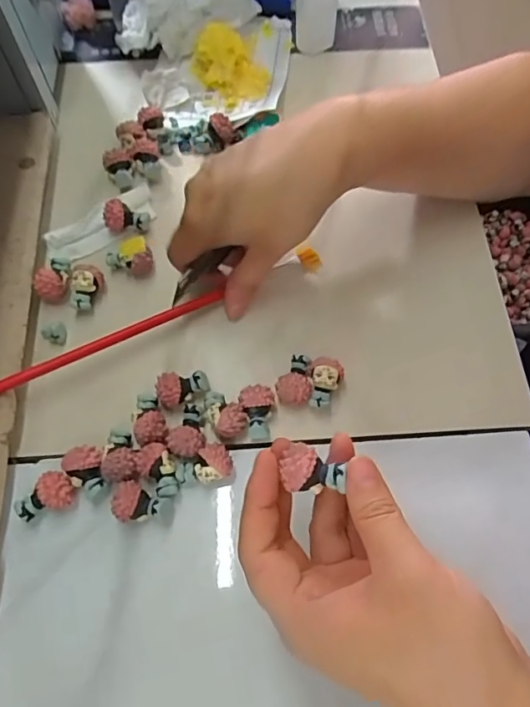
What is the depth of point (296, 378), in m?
0.285
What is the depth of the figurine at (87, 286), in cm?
31.9
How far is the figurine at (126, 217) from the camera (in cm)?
34.2
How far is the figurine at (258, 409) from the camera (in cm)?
28.4
